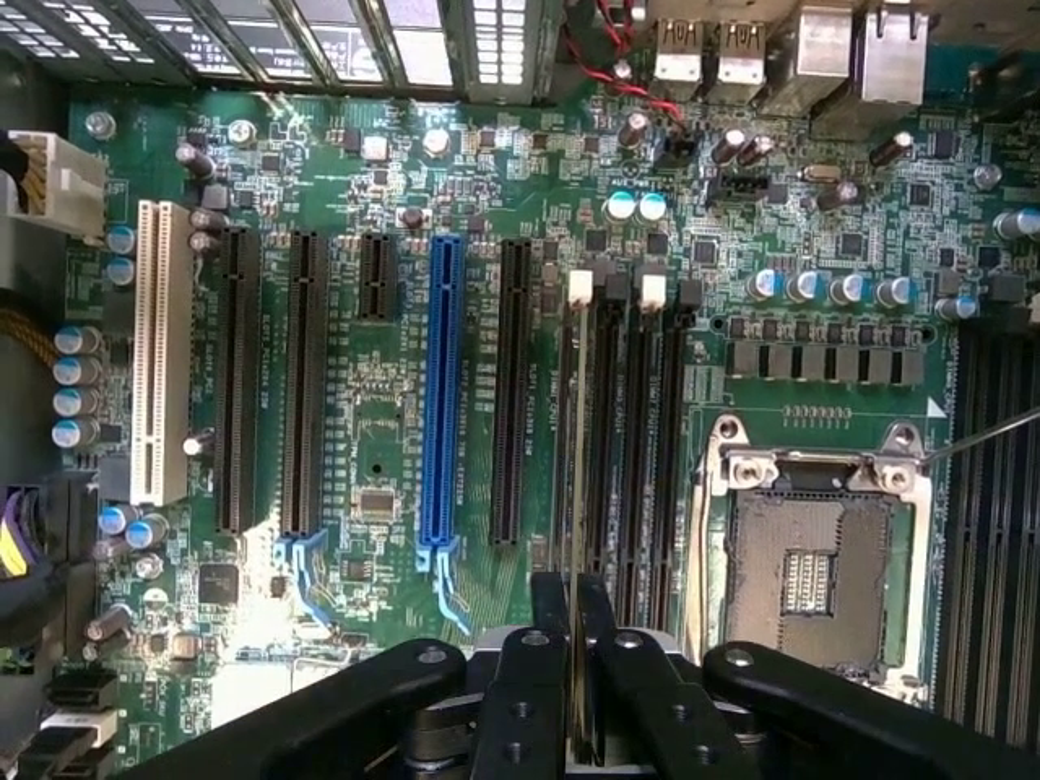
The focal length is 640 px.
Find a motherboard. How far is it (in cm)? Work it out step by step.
Location: (431, 353)
Endpoints: (78, 430), (952, 390)
Size in the image = √((952 − 78)² + (430 − 390)²) = 875 px
True size ≈ 26.6 cm
Distance = focal length × true size / size in the image = 640 × 26.6 / 875 = 19.5 cm
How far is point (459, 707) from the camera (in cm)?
9.6
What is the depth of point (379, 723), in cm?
8.8
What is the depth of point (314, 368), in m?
0.190
